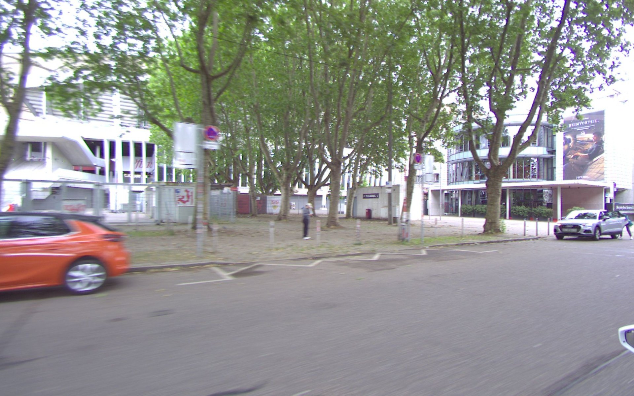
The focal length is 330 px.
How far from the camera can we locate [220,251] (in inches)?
387

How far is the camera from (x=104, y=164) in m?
59.2

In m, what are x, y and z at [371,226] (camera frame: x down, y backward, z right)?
(1.64, -21.18, 3.38)

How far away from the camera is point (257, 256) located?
31.7 feet

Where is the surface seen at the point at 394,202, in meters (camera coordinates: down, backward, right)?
(0.20, -27.84, 6.40)

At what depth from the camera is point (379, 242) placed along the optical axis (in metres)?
13.4

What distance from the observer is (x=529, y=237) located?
16.8 m

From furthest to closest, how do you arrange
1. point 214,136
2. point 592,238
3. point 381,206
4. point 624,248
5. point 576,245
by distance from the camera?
point 381,206
point 592,238
point 576,245
point 624,248
point 214,136

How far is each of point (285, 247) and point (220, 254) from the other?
2.46m

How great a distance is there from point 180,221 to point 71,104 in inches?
386

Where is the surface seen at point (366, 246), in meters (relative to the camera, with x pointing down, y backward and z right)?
(1.65, -12.14, 1.74)

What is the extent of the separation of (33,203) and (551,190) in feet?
182

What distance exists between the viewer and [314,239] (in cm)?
1406

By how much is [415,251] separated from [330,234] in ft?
18.8

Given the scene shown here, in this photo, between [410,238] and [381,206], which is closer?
[410,238]

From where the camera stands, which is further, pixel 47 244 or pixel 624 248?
pixel 624 248

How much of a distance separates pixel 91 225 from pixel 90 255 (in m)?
0.54

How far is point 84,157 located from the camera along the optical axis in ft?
177

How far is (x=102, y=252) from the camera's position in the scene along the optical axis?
5.88 metres

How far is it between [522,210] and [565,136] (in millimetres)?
13295

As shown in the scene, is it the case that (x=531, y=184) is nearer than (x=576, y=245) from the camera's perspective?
No

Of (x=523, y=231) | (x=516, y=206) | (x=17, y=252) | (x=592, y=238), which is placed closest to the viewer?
(x=17, y=252)

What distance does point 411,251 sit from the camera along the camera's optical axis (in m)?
10.7
